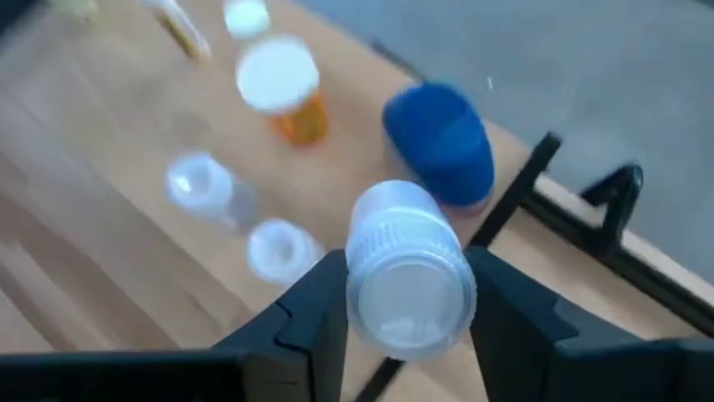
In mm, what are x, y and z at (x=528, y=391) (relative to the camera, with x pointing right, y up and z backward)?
(29, -32, -68)

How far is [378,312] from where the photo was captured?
9.3 centimetres

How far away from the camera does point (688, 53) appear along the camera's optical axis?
1316mm

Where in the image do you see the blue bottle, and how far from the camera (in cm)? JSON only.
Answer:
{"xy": [440, 140], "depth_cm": 18.1}

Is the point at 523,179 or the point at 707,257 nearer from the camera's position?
the point at 523,179

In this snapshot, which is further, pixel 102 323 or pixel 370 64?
pixel 102 323

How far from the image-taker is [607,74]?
132.5 centimetres

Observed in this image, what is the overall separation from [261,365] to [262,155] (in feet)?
0.84

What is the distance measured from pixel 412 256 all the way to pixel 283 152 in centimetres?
21.2

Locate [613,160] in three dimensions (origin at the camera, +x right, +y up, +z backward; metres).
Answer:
(0.811, 0.128, -1.248)

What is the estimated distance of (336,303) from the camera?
82 millimetres

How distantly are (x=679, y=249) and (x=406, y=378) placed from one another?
119.7 centimetres

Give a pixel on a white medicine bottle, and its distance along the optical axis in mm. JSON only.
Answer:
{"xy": [407, 277], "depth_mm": 91}

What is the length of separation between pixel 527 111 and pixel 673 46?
56.1 cm

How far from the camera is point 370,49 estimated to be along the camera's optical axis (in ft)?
0.99

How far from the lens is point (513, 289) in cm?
7.9

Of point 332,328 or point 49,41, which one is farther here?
point 49,41

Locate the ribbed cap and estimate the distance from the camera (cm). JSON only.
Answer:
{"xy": [406, 241], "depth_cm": 9.3}

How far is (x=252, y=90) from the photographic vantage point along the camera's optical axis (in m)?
0.23

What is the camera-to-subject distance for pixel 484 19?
142.8cm
